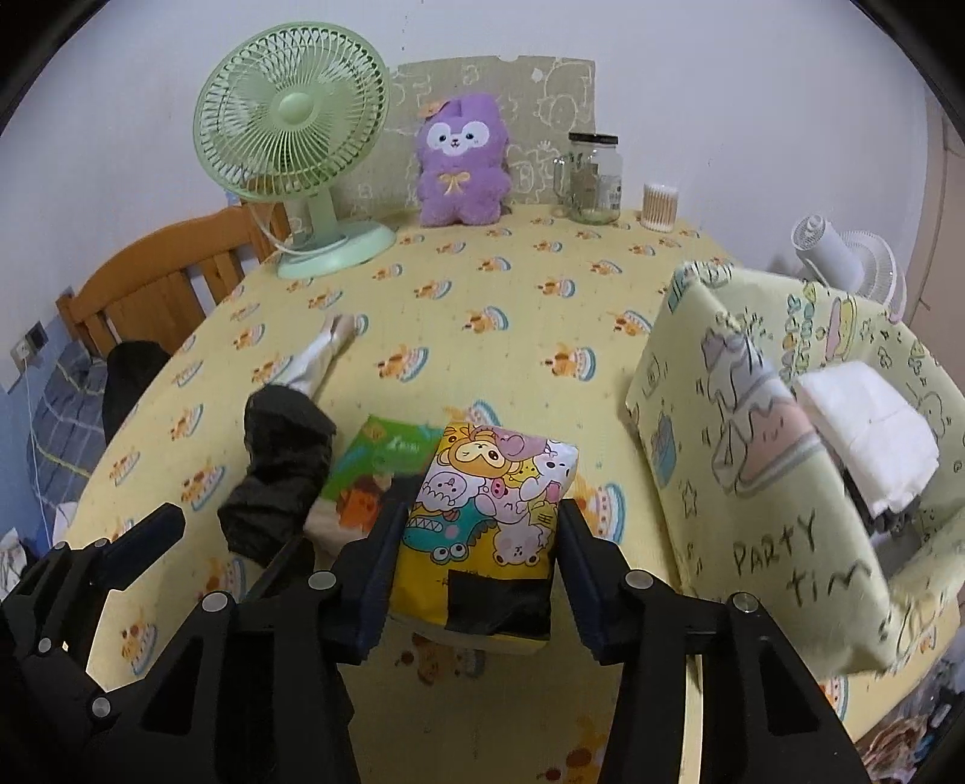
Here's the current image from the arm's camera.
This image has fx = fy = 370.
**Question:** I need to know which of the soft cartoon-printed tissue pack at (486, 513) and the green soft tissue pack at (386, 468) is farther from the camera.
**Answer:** the green soft tissue pack

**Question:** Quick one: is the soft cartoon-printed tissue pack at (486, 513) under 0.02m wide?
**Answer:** no

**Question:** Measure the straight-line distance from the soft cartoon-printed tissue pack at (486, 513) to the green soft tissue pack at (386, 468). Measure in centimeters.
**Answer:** 6.7cm

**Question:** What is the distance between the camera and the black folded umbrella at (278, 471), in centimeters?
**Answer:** 16.0cm

